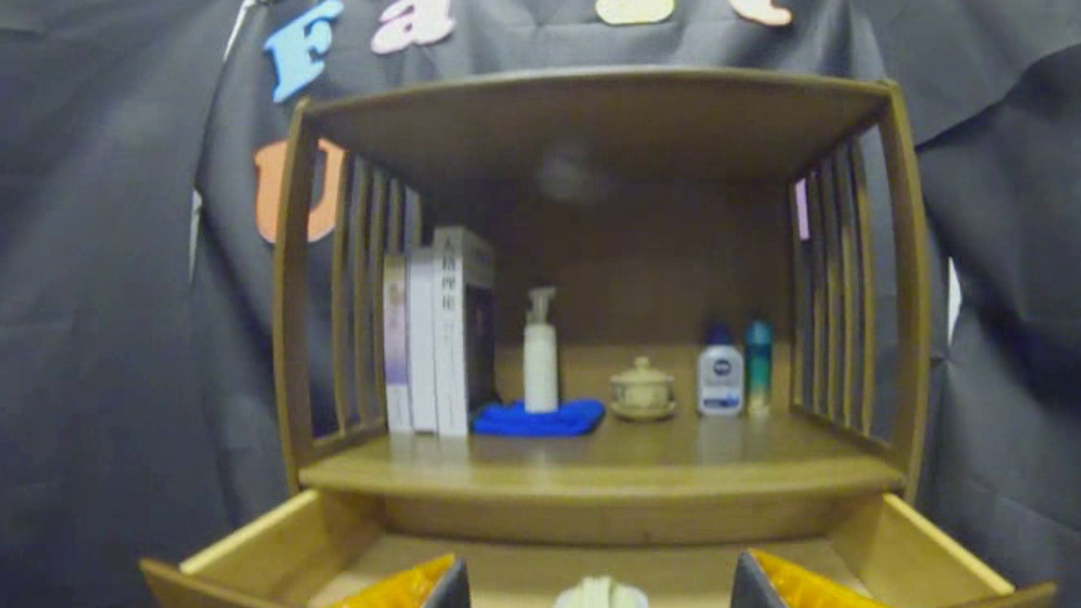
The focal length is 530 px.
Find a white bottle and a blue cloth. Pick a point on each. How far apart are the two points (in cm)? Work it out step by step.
White bottle: pixel (540, 337), depth ≈ 70.9 cm
Blue cloth: pixel (504, 419), depth ≈ 61.7 cm
Gap across the image ≈ 12.0 cm
Depth gap = 70.9 - 61.7 = 9.2 cm
Straight-line distance = √(gap across the image² + depth gap²) = √(12.0² + 9.2²) = 15.1 cm
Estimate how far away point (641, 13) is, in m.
1.078
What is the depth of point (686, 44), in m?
1.085
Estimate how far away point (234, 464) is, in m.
1.070
